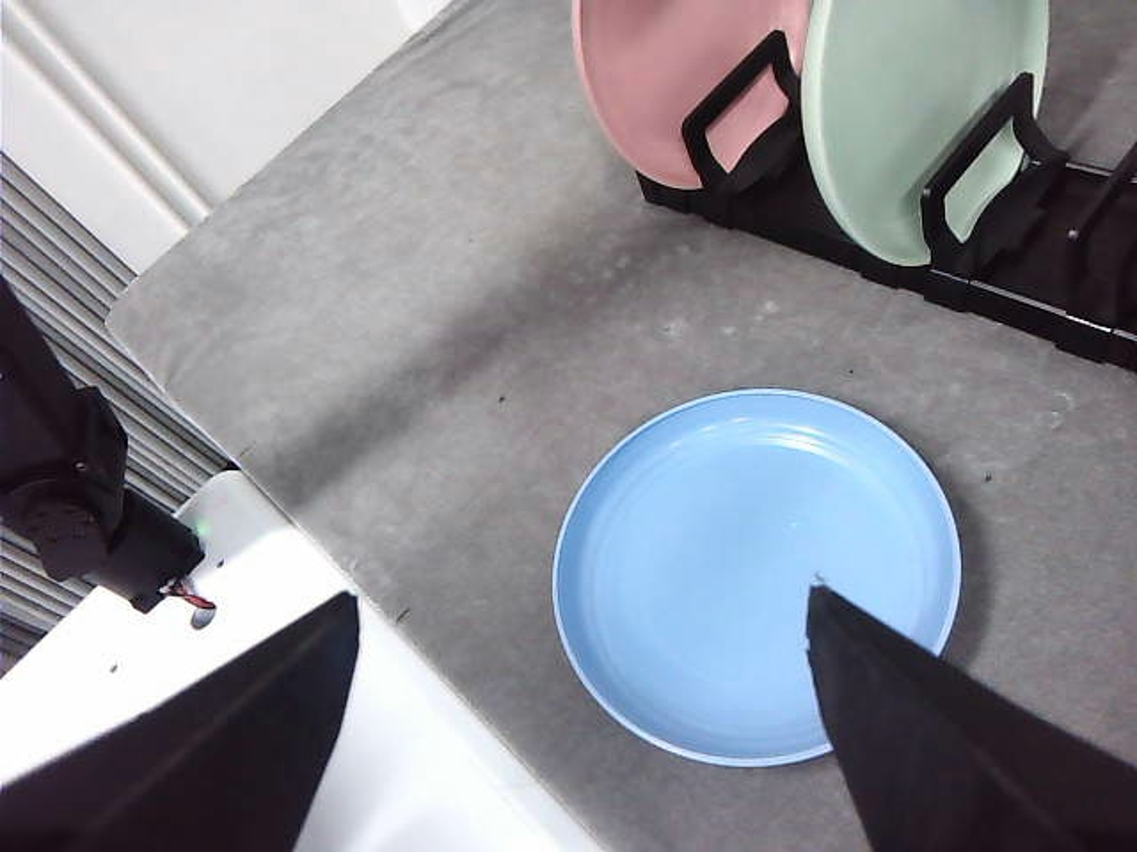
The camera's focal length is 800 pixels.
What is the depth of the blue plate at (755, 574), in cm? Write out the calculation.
Actual span ≈ 19.8 cm
Opposite edges: (602, 705), (901, 439)
Apparent span = √((901 - 602)² + (705 - 439)²) = 400 px
Depth = focal length · actual span / apparent span = 800 · 19.8 / 400 = 39.6 cm
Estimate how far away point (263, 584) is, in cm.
53.1
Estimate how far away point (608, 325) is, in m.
0.555
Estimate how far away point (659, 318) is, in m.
0.541
